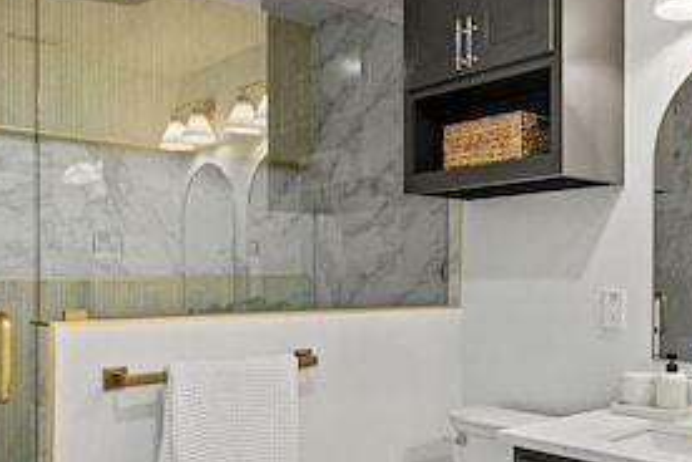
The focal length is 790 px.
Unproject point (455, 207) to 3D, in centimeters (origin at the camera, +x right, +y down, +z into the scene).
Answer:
(42, -9, 300)

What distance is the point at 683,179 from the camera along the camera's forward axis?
2175mm

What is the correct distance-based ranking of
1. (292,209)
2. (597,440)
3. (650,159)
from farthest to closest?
(292,209), (650,159), (597,440)

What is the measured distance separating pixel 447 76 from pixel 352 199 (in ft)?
2.03

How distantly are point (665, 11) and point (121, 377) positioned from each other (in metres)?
1.77

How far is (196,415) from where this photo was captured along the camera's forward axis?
2.30 meters

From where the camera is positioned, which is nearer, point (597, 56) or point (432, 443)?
point (597, 56)

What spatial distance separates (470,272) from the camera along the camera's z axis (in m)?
2.93

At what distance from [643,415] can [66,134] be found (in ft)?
5.95

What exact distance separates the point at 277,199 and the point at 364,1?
0.96m

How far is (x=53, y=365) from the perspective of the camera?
2217 millimetres

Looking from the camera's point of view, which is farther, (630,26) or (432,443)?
(432,443)

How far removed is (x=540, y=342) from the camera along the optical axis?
2.60 meters

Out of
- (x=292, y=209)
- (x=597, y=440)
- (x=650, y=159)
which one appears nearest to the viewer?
(x=597, y=440)

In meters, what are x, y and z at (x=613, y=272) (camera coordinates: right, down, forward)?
(0.83, 0.13, 2.36)

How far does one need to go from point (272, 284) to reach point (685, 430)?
1.40m

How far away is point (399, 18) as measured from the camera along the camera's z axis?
3015mm

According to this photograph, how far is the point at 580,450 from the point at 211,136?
1.54 metres

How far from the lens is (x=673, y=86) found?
2216mm

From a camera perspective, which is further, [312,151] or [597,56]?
[312,151]

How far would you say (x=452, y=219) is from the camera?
3.01m

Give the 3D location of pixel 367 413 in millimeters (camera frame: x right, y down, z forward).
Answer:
(82, 631, 2749)

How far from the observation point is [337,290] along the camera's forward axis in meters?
2.83
